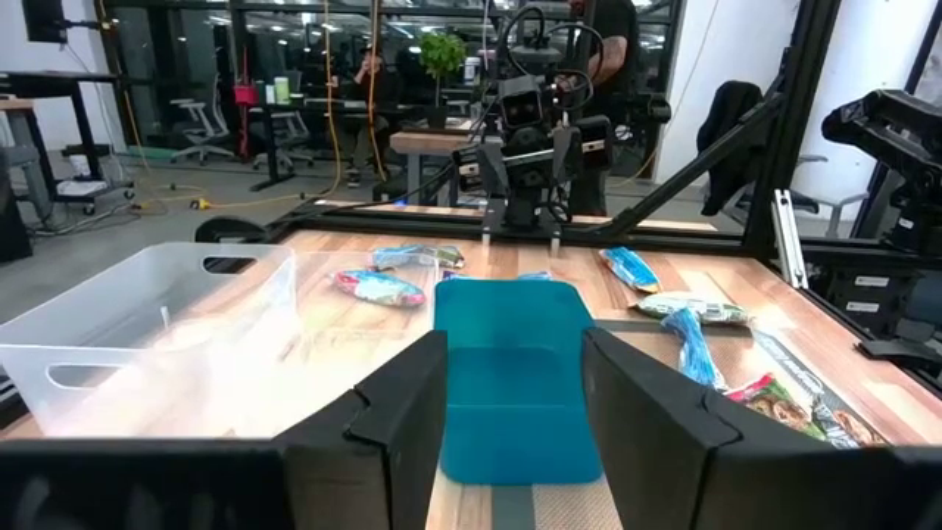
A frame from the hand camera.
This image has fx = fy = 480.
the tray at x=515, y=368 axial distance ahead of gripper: 0.278 m
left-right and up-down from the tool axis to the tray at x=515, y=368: right: 0.026 m, then down: 0.175 m
